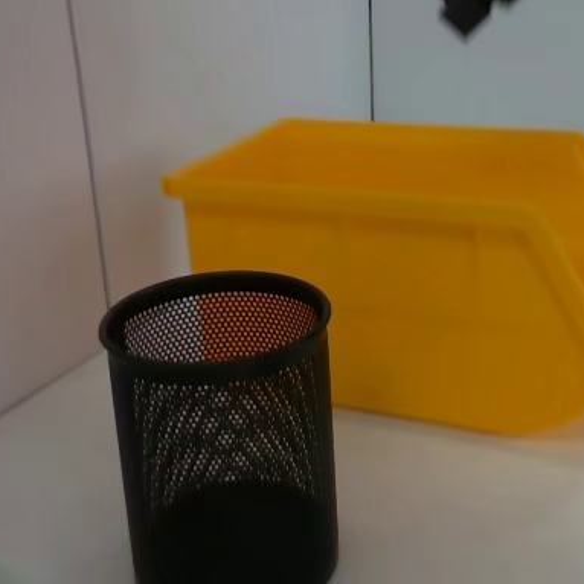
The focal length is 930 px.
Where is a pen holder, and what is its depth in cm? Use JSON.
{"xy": [221, 423], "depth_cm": 30.6}
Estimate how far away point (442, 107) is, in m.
0.863
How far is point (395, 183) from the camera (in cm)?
54.2
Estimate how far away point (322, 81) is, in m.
0.776
